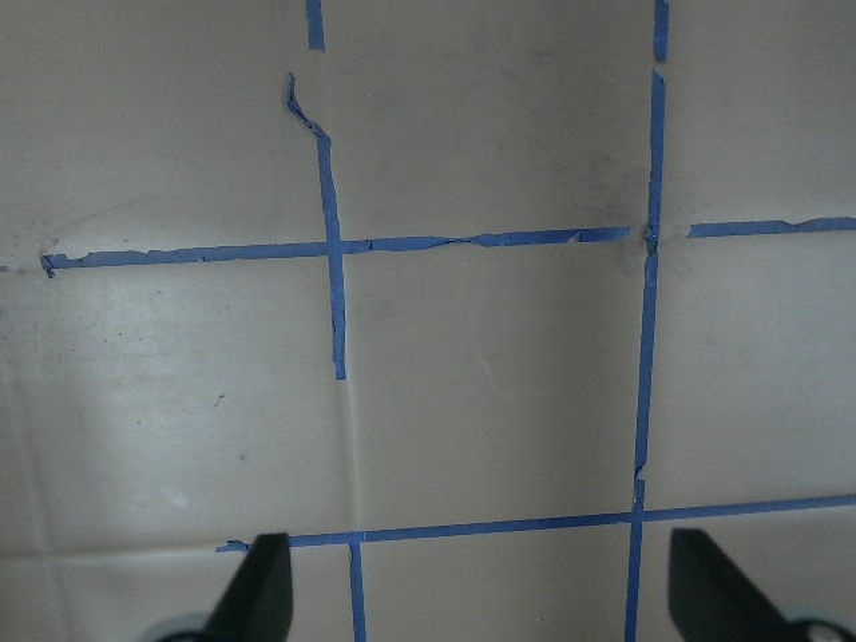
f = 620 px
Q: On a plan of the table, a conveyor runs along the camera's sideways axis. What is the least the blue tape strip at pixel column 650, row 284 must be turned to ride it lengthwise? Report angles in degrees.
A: 88
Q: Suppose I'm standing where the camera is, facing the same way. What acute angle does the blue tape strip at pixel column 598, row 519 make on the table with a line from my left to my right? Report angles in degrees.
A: 2
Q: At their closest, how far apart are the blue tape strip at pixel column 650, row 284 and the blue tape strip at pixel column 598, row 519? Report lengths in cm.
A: 3.7
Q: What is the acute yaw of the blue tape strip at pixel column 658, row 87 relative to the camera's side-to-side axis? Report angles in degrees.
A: 87
